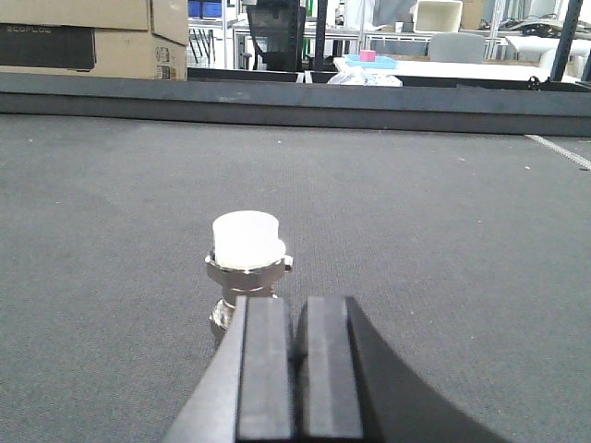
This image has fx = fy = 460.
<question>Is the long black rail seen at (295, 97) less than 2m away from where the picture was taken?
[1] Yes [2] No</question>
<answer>1</answer>
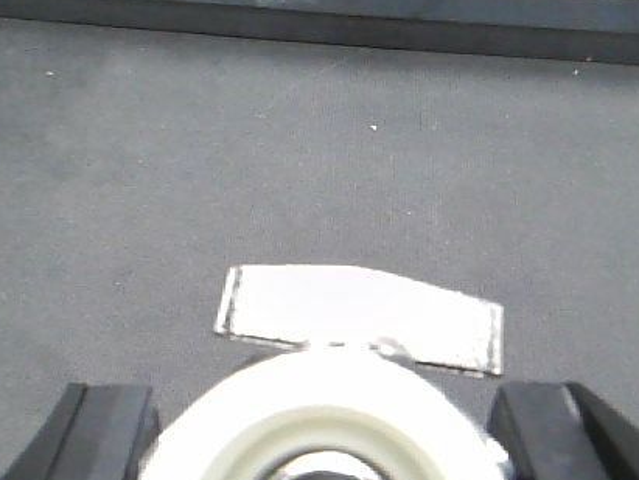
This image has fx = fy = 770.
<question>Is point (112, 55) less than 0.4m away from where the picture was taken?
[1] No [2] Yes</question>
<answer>1</answer>
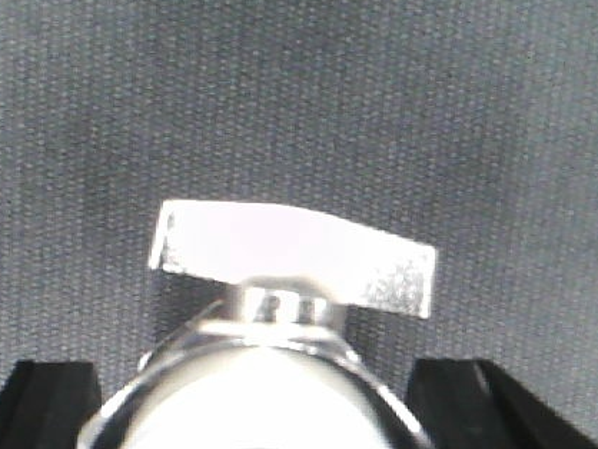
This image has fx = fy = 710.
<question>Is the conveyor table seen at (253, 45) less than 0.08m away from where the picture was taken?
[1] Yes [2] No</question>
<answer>2</answer>
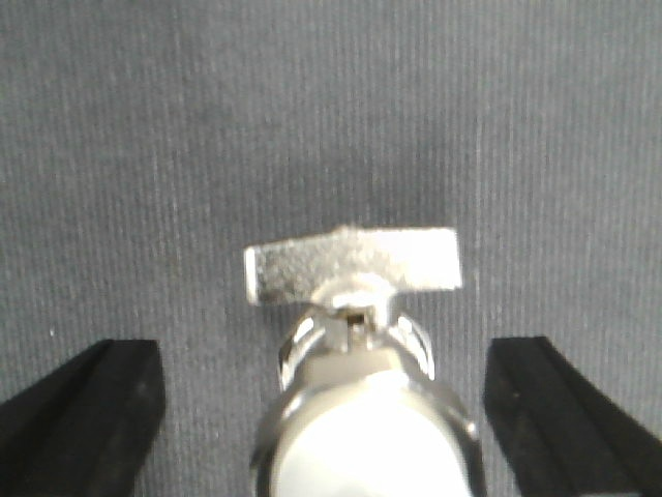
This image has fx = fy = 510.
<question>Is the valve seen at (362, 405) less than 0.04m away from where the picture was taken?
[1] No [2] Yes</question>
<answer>1</answer>
